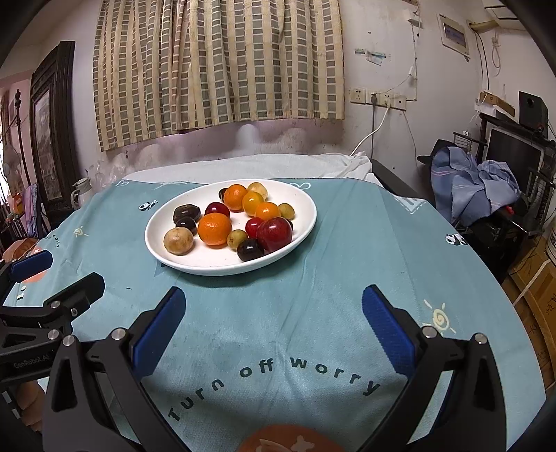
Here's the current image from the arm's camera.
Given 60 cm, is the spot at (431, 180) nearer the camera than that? No.
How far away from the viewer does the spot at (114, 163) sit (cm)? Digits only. 108.6
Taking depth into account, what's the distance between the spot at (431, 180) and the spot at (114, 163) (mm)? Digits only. 1853
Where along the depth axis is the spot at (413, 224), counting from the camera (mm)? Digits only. 294
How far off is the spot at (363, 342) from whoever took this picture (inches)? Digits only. 6.0
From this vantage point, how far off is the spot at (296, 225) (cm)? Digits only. 31.2
